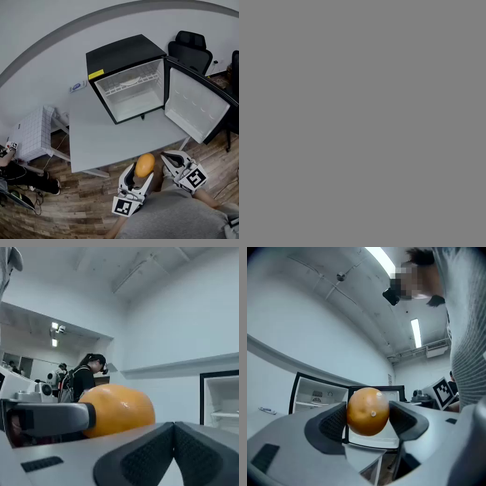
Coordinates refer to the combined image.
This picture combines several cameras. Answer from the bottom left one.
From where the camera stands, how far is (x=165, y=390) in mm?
1420

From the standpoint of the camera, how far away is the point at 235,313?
0.802 meters

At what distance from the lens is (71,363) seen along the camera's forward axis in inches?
186.08

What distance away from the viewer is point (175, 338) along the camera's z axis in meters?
1.385

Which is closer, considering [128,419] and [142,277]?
[128,419]

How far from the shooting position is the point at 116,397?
115mm

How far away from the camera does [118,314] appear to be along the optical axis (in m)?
2.509

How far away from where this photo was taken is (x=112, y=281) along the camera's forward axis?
241.6cm

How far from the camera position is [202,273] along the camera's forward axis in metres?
1.190

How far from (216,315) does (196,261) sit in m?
1.118

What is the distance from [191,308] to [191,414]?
1.250 m

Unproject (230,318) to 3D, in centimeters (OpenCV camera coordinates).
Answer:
(103.1, -49.1, 84.5)

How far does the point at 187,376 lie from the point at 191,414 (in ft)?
1.313

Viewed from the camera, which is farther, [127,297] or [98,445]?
[127,297]

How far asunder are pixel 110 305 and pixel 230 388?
99.29 inches

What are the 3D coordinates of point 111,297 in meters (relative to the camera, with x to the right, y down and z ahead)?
(-0.240, -1.381, 2.473)

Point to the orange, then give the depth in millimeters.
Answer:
(117, 409), 109 millimeters
